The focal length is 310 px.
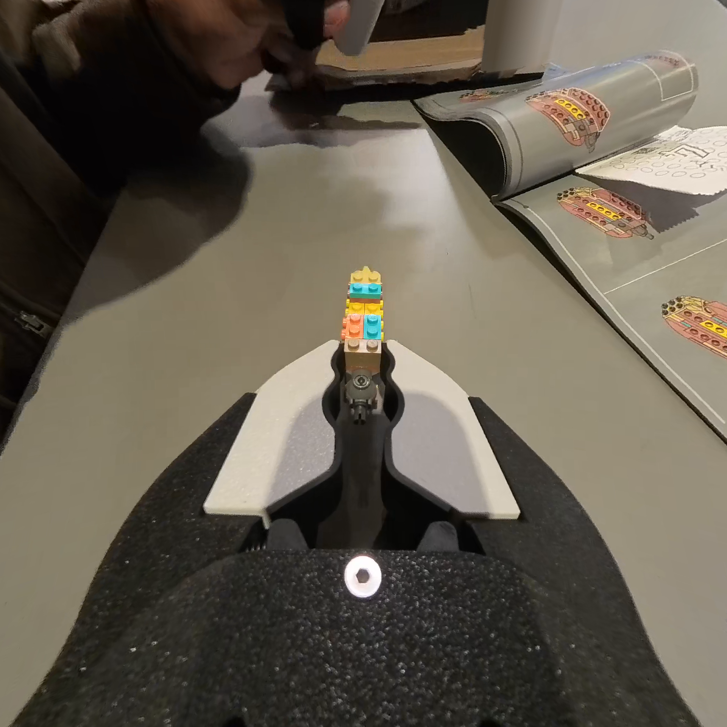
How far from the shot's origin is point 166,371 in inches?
7.64

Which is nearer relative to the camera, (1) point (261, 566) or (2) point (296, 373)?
(1) point (261, 566)

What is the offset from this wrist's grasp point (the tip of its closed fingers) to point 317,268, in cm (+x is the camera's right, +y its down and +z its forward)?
(-3.2, -5.9, 7.1)

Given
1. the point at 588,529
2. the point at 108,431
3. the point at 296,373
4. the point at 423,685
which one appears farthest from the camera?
the point at 108,431

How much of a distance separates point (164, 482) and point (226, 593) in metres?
0.03

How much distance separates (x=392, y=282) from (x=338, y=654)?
188 mm

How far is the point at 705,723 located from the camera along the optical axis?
10.8 cm

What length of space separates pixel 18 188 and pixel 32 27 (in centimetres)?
14.2

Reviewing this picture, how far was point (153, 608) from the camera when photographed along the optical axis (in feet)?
0.15

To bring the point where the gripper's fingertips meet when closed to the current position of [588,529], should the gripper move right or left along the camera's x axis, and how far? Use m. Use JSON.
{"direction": "right", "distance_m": 0.046}

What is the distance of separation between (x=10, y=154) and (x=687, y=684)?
0.45 meters

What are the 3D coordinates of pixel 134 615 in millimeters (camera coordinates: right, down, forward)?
(-36, 40, 48)

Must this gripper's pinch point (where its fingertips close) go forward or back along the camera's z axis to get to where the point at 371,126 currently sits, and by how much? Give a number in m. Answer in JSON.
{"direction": "forward", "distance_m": 0.132}

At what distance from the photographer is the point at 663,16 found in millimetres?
294

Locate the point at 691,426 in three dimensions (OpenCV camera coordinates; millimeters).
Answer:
(158, 30, 147)

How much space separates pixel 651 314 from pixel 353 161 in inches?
9.44

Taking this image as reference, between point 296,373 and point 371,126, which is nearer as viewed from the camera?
point 296,373

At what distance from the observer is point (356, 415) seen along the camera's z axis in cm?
13.5

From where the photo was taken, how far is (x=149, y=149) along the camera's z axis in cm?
27.9

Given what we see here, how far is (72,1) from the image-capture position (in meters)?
0.24

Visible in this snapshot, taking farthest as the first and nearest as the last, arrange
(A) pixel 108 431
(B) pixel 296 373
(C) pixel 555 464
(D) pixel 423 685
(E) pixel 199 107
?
1. (E) pixel 199 107
2. (A) pixel 108 431
3. (C) pixel 555 464
4. (B) pixel 296 373
5. (D) pixel 423 685

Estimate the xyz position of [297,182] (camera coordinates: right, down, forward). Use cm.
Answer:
(-5.5, -15.2, 25.6)

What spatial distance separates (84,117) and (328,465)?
14.24 inches

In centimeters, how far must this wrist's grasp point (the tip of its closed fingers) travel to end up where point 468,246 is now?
12.0

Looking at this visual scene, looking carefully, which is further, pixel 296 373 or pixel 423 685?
pixel 296 373

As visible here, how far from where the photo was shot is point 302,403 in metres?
0.09

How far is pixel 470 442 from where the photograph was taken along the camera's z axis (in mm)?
80
